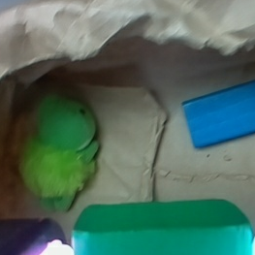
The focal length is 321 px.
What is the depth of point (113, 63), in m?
0.225
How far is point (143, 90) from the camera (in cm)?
21.8
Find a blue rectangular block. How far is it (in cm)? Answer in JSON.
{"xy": [238, 109], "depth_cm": 19.3}
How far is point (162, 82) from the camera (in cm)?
21.8
